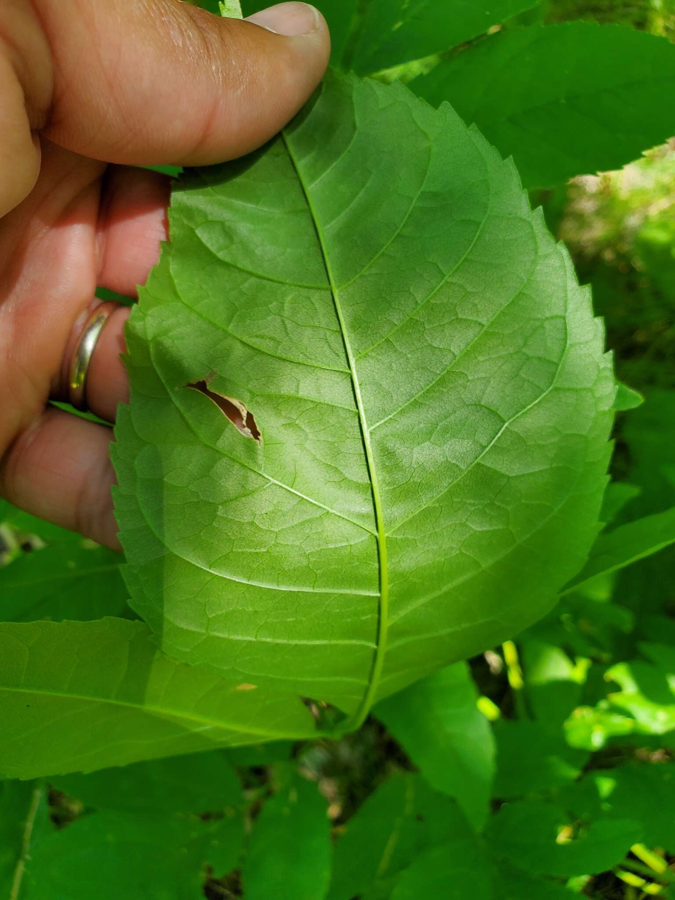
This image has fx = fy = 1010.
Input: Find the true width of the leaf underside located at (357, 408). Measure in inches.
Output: 3.8
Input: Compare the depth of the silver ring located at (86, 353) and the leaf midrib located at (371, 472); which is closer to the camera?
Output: leaf midrib
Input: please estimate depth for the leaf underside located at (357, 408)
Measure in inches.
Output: 6.1
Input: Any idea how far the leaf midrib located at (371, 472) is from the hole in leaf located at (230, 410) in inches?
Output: 1.0
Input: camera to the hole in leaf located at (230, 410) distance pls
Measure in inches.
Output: 6.4
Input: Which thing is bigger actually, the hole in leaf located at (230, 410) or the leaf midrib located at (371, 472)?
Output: leaf midrib
